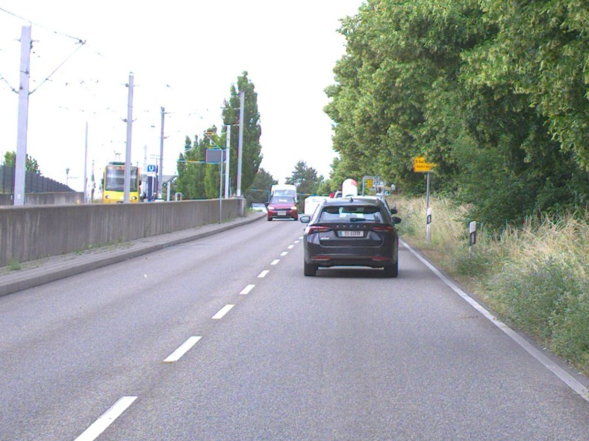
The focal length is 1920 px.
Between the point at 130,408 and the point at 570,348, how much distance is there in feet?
19.3

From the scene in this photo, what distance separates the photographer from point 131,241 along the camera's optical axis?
47.7m

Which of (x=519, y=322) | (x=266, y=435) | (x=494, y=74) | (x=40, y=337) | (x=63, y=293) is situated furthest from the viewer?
(x=494, y=74)

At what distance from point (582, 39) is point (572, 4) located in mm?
2289

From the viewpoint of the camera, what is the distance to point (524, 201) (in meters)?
42.9

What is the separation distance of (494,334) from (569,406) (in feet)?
24.1

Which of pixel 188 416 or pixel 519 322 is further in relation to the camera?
pixel 519 322

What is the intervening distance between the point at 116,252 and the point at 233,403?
28.9 m

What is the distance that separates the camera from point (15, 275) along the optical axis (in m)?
30.8

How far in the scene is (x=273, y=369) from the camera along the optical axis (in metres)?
16.7

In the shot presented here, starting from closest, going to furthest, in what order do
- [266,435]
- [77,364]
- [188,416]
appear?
[266,435] < [188,416] < [77,364]

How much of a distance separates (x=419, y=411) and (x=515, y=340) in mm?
6947

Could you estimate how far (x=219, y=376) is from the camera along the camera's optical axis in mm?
16140

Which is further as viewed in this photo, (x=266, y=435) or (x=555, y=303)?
(x=555, y=303)

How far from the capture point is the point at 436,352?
1875 centimetres

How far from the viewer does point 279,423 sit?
12.9 metres

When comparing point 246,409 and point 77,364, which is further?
point 77,364

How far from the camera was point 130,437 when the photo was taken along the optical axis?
12084mm

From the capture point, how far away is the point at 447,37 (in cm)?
3361

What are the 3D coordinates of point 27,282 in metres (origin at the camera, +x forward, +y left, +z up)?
(29.66, 4.10, -0.94)

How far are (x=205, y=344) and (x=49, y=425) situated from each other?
22.3 feet

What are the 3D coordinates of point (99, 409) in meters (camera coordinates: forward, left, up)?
(13.62, 1.38, -1.33)

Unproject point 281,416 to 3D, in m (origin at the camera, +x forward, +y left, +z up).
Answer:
(13.18, 0.09, -1.33)
